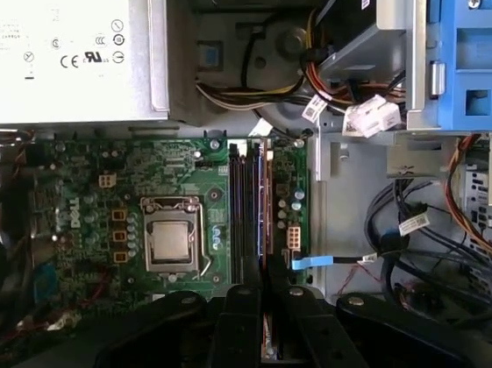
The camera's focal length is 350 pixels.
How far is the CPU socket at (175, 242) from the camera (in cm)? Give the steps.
Real size ≈ 6.6 cm
Edge pixels: (172, 196), (178, 272)
Size in pixels = sqrt((178 - 172)^2 + (272 - 196)^2) = 76 px
Distance = focal length * real size / size in pixels = 350 * 6.6 / 76 = 30.4 cm
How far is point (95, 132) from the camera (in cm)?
30.0
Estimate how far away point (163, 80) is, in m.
0.152
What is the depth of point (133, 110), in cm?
15.3
